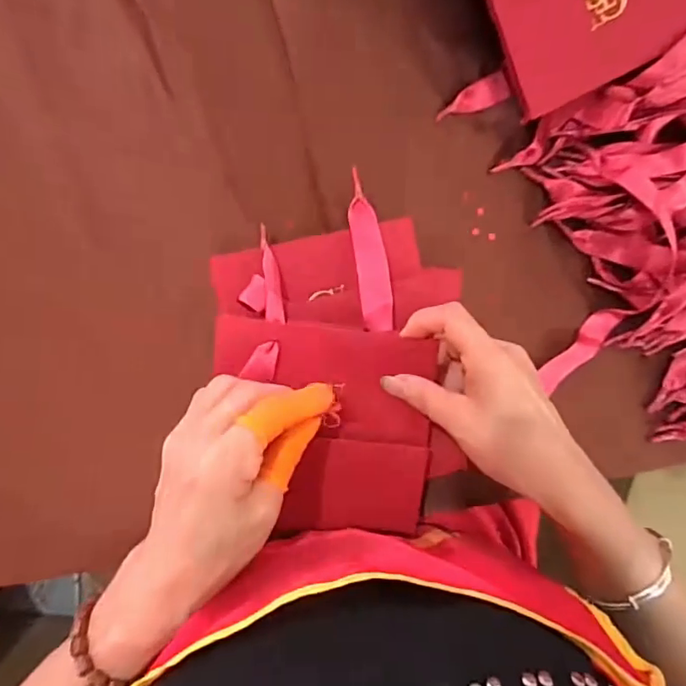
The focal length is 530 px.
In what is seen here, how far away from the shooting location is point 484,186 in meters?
0.389

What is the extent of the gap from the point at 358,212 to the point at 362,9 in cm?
16.1

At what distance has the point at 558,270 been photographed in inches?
15.50

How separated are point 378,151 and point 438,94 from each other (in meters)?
0.060

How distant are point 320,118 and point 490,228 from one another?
0.151 meters

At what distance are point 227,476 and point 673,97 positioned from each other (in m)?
0.376

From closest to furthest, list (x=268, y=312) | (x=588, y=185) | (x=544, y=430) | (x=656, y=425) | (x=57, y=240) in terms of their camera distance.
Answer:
(x=544, y=430) → (x=268, y=312) → (x=588, y=185) → (x=656, y=425) → (x=57, y=240)

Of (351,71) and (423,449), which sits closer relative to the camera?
(423,449)

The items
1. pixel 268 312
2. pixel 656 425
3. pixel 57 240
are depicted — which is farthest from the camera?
pixel 57 240

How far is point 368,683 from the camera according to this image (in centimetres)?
19.5

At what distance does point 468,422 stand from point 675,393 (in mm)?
216

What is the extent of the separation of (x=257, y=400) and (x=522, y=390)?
142 millimetres

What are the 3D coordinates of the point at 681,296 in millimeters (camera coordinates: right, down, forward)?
(246, -35, 377)

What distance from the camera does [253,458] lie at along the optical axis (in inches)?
10.05

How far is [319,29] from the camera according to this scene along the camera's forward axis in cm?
37.5

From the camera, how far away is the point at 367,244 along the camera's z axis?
1.136 feet

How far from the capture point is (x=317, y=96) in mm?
383

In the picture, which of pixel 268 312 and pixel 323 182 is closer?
pixel 268 312

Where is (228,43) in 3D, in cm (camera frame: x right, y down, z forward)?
(-8.1, -21.5, 36.6)

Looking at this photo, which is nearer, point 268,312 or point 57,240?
point 268,312

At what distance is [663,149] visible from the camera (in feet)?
1.159

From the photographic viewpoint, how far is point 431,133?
38.7 centimetres

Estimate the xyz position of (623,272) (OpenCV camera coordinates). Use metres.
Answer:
(0.214, -0.055, 0.395)
